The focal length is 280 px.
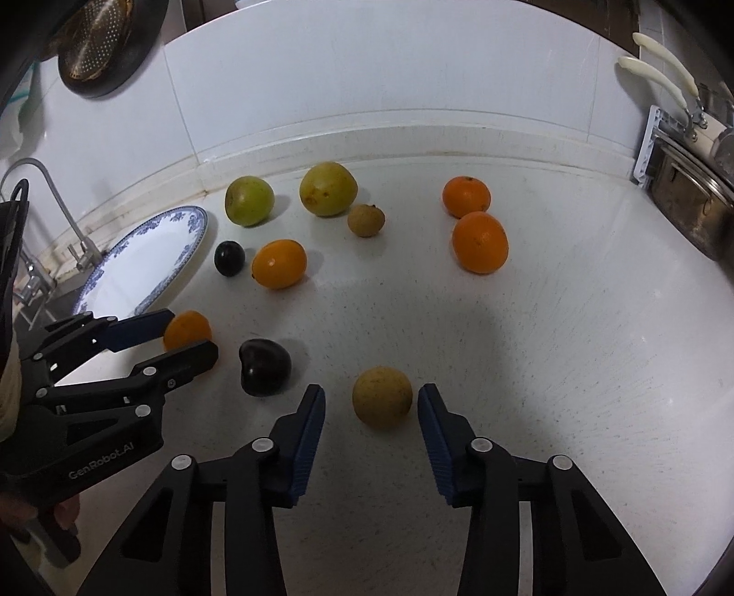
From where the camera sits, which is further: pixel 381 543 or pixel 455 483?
pixel 381 543

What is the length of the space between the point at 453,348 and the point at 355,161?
275mm

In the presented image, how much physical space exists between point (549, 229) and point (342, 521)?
0.873 ft

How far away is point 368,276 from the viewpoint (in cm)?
18.8

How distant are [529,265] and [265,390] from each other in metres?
0.193

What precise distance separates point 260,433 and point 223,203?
11.26 inches

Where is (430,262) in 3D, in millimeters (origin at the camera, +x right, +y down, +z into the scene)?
(41, -37, 193)

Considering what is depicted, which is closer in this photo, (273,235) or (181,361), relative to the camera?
(181,361)

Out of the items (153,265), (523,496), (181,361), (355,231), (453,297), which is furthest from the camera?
(153,265)

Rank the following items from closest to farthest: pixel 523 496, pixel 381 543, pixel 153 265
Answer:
pixel 523 496 → pixel 381 543 → pixel 153 265

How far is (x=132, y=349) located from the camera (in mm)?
166

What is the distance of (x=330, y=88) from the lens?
0.816 feet

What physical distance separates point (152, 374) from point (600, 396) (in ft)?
0.754

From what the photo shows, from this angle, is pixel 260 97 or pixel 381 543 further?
pixel 260 97

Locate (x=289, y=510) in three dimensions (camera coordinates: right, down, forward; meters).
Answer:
(-0.037, 0.089, 0.103)

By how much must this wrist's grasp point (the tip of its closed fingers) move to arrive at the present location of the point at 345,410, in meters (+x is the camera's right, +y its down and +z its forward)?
(-0.014, 0.010, 0.004)

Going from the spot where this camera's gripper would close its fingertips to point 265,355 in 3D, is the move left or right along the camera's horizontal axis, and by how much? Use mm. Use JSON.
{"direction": "left", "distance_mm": 52}

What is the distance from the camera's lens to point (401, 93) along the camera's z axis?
25.9cm

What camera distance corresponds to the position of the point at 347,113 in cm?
27.8

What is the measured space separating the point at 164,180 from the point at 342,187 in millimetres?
310

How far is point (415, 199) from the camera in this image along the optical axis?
24.8 cm

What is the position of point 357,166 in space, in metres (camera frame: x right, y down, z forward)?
(-0.017, -0.179, 0.306)

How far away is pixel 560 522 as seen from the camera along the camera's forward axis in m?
0.042

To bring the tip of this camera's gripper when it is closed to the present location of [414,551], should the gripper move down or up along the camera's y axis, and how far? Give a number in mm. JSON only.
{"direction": "down", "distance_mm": 63}

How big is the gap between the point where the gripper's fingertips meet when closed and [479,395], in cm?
5.3

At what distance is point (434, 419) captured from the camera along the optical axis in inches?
3.56

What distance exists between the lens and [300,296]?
18.3 cm
